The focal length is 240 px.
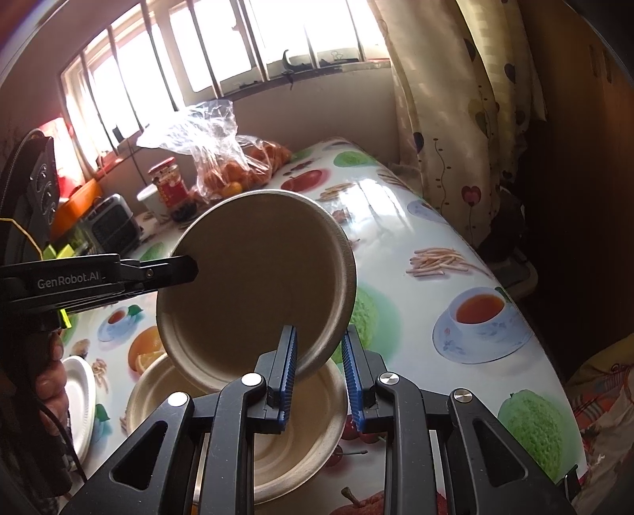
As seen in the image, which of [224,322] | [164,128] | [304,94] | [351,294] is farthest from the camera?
[304,94]

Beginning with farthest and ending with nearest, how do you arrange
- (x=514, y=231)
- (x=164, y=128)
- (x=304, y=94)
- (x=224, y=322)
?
1. (x=304, y=94)
2. (x=514, y=231)
3. (x=164, y=128)
4. (x=224, y=322)

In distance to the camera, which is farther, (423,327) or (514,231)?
(514,231)

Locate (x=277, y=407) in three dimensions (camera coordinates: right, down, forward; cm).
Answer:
(-1.3, 4.5, 6.9)

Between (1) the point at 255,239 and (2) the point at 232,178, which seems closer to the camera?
(1) the point at 255,239

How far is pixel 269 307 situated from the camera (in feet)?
0.529

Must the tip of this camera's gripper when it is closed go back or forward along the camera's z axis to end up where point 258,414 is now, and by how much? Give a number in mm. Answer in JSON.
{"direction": "back", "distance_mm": 64}

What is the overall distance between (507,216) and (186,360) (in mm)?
666

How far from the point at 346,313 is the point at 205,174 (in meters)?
0.459

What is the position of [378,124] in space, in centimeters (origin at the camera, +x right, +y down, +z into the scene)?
(17.9, -41.6, 59.8)

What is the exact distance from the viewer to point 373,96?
0.545 metres

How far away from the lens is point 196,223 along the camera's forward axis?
0.515 feet

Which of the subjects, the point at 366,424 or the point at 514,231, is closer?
the point at 366,424

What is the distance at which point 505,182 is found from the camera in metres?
0.605

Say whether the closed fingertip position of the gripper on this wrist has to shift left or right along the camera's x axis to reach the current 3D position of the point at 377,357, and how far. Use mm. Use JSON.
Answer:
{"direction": "right", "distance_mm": 23}

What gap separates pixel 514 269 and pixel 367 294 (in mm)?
610

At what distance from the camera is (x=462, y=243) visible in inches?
8.86

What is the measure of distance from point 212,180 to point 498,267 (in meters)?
0.737

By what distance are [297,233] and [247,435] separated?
119 millimetres

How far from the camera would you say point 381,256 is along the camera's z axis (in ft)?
0.781

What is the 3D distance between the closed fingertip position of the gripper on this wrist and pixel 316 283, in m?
0.032

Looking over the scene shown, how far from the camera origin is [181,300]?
15.0 centimetres

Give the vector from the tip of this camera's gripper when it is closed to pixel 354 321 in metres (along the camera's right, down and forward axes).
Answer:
(0.030, 0.006, 0.067)

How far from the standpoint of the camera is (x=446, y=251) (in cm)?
21.6

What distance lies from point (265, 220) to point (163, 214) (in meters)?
0.460

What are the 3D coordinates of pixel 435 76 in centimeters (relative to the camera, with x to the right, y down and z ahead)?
(21.7, -35.3, 30.1)

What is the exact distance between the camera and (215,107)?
42.5 cm
